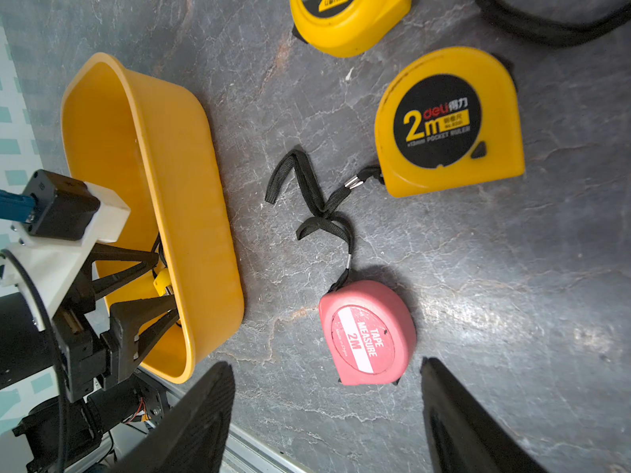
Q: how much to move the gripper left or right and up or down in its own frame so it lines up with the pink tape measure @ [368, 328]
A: right by 1.0 inches, down by 1.3 inches
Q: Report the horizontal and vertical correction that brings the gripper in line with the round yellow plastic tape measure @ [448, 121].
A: right by 2.0 inches, up by 3.0 inches
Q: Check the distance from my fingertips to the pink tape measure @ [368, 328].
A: approx. 2.8 inches
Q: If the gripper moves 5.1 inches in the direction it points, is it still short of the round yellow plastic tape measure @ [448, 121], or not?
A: no
